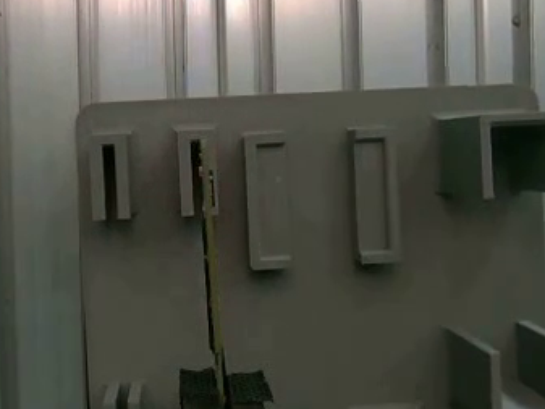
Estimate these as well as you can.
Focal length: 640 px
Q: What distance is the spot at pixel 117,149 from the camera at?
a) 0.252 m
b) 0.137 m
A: a
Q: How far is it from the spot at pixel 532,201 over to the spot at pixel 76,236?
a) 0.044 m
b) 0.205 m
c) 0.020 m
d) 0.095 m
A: b
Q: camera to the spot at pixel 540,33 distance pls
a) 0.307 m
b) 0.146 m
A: a
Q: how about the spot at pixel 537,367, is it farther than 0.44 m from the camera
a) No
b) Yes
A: a
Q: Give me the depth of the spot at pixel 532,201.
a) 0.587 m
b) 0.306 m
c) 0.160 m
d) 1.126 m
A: b
